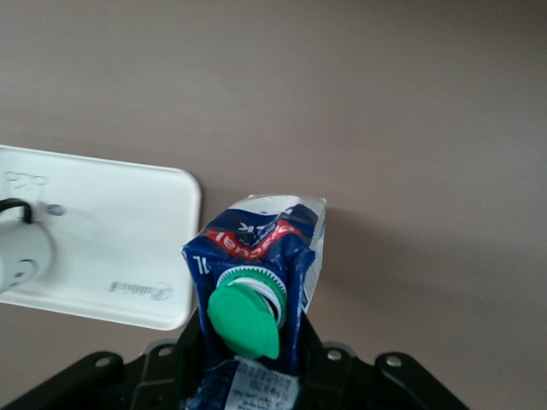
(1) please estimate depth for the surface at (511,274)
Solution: 408 millimetres.
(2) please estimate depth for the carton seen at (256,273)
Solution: 118 millimetres.
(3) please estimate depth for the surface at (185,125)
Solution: 419 millimetres.
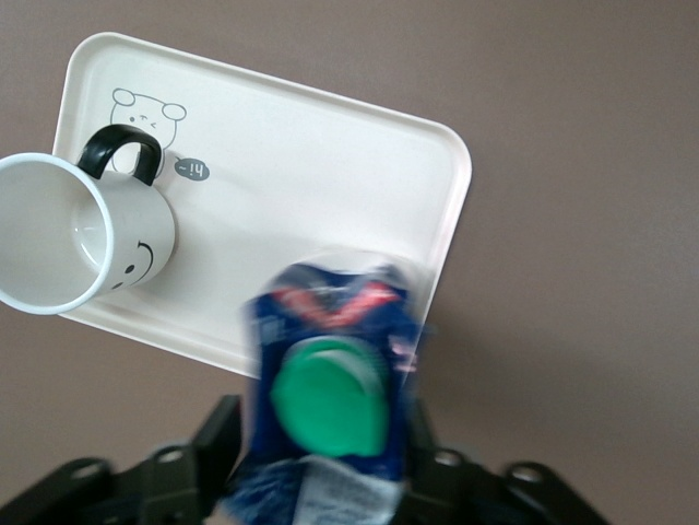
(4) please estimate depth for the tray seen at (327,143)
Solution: 313 millimetres.
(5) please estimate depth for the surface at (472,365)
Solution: 326 millimetres.
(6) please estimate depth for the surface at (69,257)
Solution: 310 millimetres.
